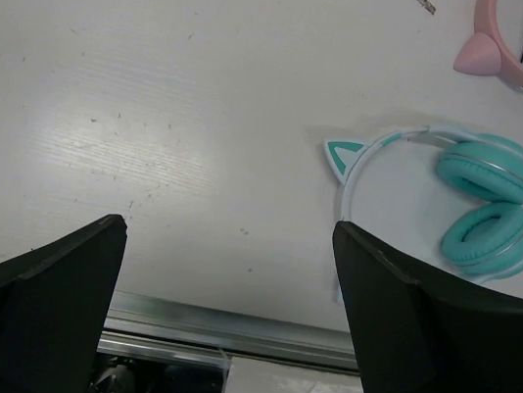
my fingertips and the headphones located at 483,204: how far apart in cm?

roughly 40.4cm

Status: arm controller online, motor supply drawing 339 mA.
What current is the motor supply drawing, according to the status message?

339 mA

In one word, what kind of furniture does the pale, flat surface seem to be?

Table

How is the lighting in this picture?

Dim, with a soft glare

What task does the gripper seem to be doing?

It seems to be reaching toward the teal and white headphones, perhaps to pick them up.

